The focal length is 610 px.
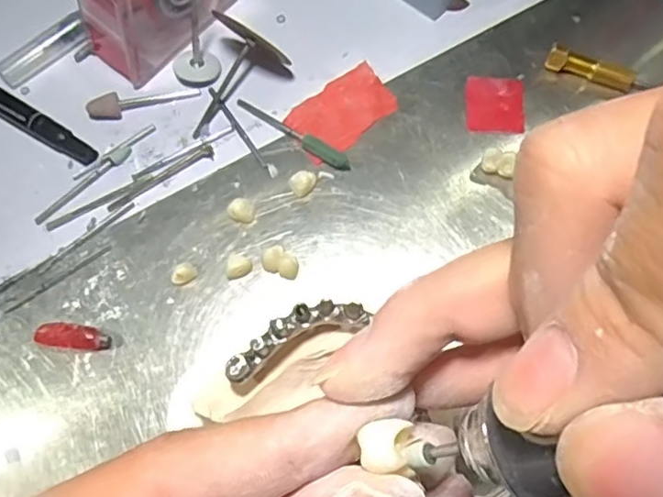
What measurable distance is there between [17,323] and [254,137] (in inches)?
4.45

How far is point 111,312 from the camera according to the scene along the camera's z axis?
0.22m

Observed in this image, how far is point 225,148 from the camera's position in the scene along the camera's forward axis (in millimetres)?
243

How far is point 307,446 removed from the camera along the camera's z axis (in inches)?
4.42

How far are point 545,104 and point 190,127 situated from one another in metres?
0.14

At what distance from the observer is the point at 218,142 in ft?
0.80

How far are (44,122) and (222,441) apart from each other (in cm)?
18.2

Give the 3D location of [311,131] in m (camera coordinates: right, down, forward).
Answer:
(-0.008, -0.047, 0.243)

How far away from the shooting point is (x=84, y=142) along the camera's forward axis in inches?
9.54

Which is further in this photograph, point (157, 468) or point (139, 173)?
point (139, 173)

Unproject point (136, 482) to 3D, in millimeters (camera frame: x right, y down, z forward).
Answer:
(-35, 42, 109)

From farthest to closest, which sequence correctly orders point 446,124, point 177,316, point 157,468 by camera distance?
point 446,124 → point 177,316 → point 157,468

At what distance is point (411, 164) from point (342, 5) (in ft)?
0.27

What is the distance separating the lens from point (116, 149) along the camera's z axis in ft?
0.80

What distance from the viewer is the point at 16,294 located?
0.22m

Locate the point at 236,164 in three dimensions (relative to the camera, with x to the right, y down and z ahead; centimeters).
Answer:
(-3.8, -3.3, 24.0)

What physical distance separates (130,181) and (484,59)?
0.15 m

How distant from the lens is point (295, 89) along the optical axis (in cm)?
25.1

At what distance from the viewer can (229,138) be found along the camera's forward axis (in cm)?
24.4

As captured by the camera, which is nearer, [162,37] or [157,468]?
[157,468]

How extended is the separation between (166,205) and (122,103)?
51mm

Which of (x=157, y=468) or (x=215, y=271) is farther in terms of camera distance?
(x=215, y=271)

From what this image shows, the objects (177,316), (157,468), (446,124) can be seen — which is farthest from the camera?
(446,124)
